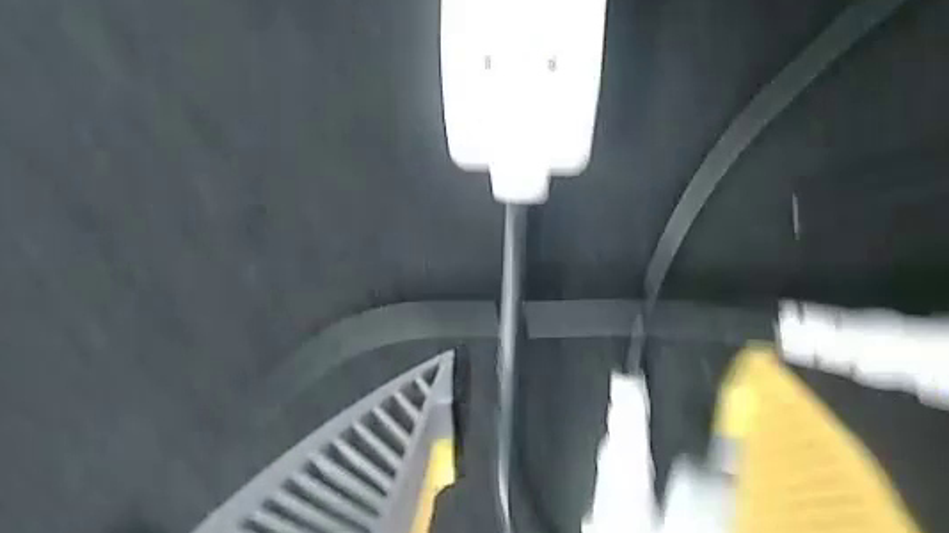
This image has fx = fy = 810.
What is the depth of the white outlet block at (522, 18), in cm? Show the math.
Actual size ≈ 2.7 cm
Edges: (442, 16), (605, 22)
Apparent size = √((605 - 442)² + (22 - 16)²) = 163 px
Depth = focal length × actual size / apparent size = 810 × 2.7 / 163 = 13.4 cm
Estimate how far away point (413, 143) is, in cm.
16.7
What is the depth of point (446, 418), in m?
0.114
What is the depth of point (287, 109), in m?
0.166
